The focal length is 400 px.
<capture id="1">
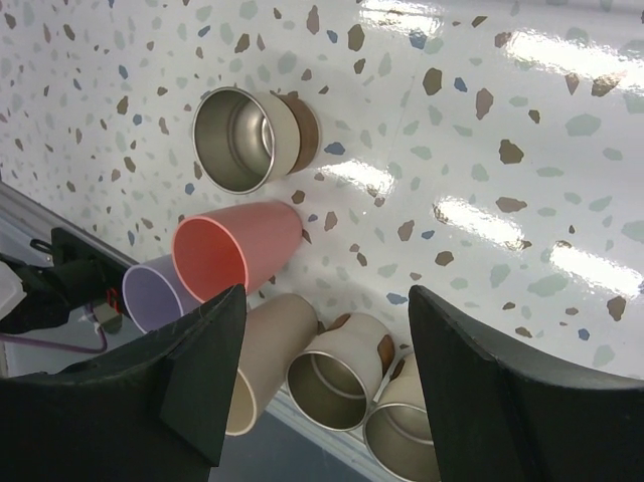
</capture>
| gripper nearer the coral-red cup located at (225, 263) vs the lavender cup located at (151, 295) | The coral-red cup |
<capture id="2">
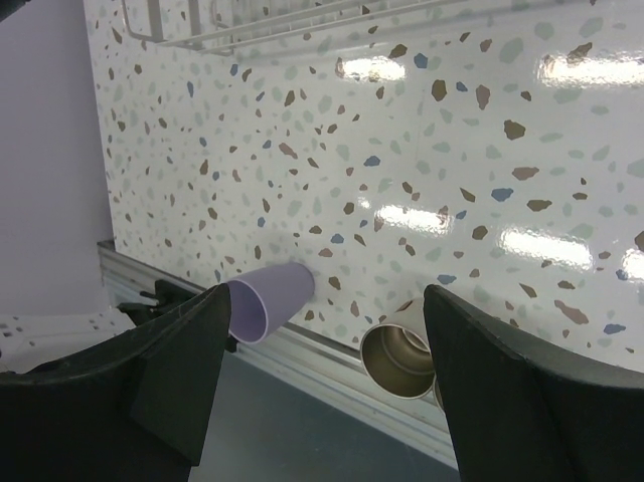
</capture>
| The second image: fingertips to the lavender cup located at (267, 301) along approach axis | 14.4 centimetres |
